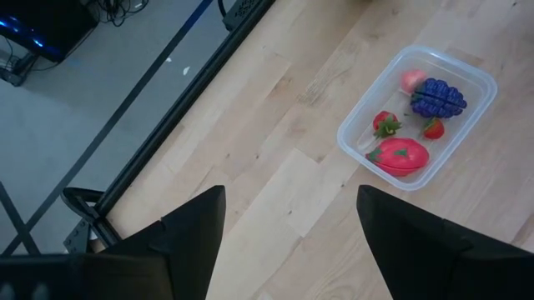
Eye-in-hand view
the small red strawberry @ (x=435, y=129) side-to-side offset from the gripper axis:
right by 0.203 meters
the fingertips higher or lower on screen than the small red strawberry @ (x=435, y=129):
lower
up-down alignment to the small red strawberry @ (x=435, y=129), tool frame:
down by 0.035 meters
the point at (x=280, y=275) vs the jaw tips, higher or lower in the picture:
lower
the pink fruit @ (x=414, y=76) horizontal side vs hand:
right
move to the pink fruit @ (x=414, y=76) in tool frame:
right by 0.185 meters, up by 0.028 meters, forward by 0.281 meters
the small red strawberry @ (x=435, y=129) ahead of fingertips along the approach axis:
0.240 meters
